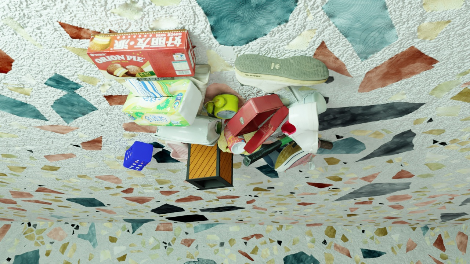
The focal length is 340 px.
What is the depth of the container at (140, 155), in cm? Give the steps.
Edges: (141, 141), (135, 170)
True size across the view ≈ 11.9 cm
Size in the image = √((141 - 135)² + (170 - 141)²) = 30 px
Depth = focal length × true size / size in the image = 340 × 11.9 / 30 = 134.9 cm
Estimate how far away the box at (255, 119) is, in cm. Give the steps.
Edges: (277, 94), (235, 136)
True size across the view ≈ 18.2 cm
Size in the image = √((277 - 235)² + (136 - 94)²) = 59 px
Depth = focal length × true size / size in the image = 340 × 18.2 / 59 = 104.9 cm
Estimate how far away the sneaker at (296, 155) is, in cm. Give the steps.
Edges: (274, 168), (313, 154)
True size across the view ≈ 15.4 cm
Size in the image = √((313 - 274)² + (168 - 154)²) = 41 px
Depth = focal length × true size / size in the image = 340 × 15.4 / 41 = 127.7 cm
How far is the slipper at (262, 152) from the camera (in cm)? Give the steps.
Edges: (243, 164), (278, 144)
True size across the view ≈ 16.4 cm
Size in the image = √((278 - 243)² + (164 - 144)²) = 40 px
Depth = focal length × true size / size in the image = 340 × 16.4 / 40 = 139.4 cm
